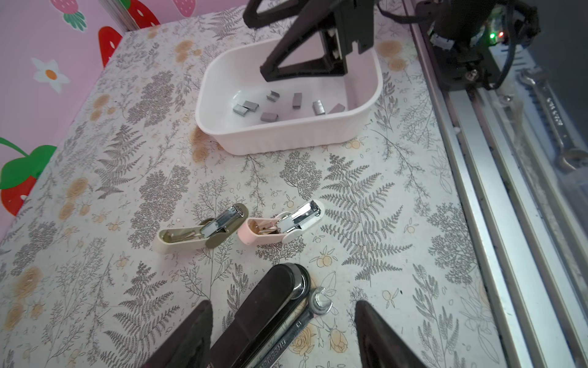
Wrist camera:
### Camera distance of the spot at pixel (118, 50)? (Unit: meters) Number only.
0.552

### Is the spot at pixel (180, 20) more remote from the camera than the spot at pixel (198, 204)?
Yes.

### What's the distance from my viewpoint to the spot at pixel (459, 68)? (Unit: meters) Number only.
0.295

### What's the z-distance of the spot at pixel (469, 313) from the camera? (Unit: meters) Number only.
0.195

### What is the depth value of the spot at pixel (154, 304)? (Unit: meters) Number only.
0.258

### distance the spot at pixel (180, 20) and the spot at pixel (154, 304)
(Unit: meters) Number only.
0.643

### What is the depth value of the spot at pixel (477, 207)? (Unit: meters) Number only.
0.229

